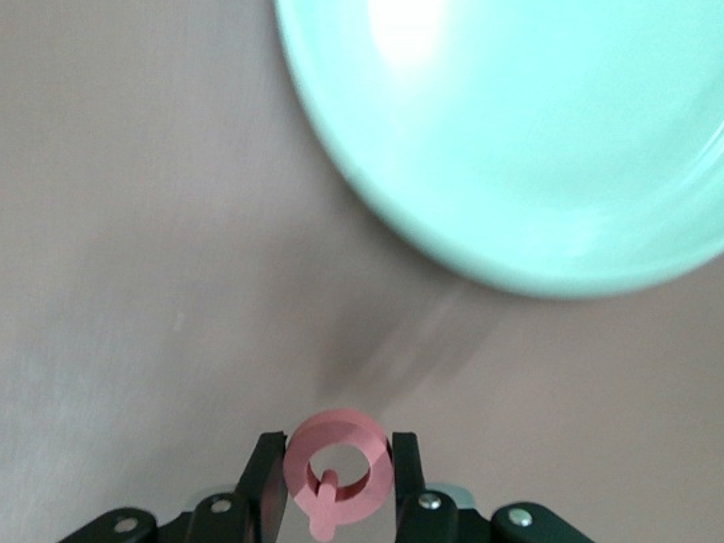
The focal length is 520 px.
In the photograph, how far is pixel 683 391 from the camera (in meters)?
0.21

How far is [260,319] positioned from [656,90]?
0.534ft

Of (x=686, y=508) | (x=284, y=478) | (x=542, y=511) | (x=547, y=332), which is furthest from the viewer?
(x=686, y=508)

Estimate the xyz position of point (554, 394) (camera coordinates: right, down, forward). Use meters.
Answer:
(0.075, 0.048, 0.201)

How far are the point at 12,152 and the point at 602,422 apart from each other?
23.4cm

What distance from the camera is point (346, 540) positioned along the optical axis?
0.660 ft

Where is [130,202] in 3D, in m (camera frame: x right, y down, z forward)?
(-0.077, -0.023, 0.171)

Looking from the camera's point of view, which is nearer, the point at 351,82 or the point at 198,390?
the point at 351,82

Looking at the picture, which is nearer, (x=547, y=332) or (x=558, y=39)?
(x=558, y=39)

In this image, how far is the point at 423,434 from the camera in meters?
0.20

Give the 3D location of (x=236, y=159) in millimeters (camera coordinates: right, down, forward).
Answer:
(-42, -37, 173)

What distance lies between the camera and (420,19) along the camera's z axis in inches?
6.62

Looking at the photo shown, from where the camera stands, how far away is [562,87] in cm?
17.7

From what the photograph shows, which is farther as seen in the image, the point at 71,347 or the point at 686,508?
the point at 686,508

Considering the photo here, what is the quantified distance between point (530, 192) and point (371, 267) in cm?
6.2

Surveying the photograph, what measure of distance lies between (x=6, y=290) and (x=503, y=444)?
0.19m

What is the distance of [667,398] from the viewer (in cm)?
20.7

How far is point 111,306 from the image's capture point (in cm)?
17.6

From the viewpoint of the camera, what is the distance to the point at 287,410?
18.9 centimetres

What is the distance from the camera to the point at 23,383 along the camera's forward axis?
17.7 cm

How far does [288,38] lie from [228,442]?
13.8 centimetres

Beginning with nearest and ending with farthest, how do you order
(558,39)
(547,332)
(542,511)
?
(542,511) < (558,39) < (547,332)

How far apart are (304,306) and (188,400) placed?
5.4 cm
